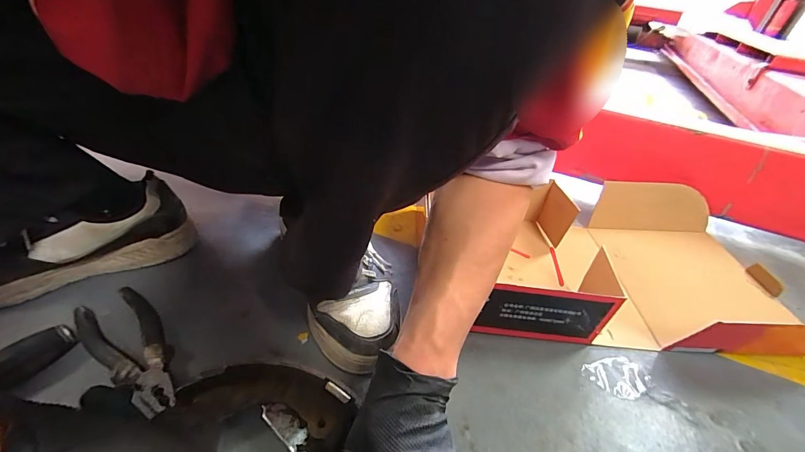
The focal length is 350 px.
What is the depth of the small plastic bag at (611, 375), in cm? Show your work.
Opposite edges: (582, 364), (641, 395)
True span across the line of sight: about 8.0 cm
Span in pixels = sqrt((641 - 582)^2 + (395 - 364)^2) = 67 px
Distance from the camera = focal length * true span / span in pixels = 350 * 8.0 / 67 = 41.8 cm
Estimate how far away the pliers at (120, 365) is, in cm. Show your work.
Opposite edges: (78, 306), (164, 411)
True span across the line of sight: about 14.2 cm
Span in pixels = sqrt((164 - 78)^2 + (411 - 306)^2) = 136 px
Distance from the camera = focal length * true span / span in pixels = 350 * 14.2 / 136 = 36.5 cm
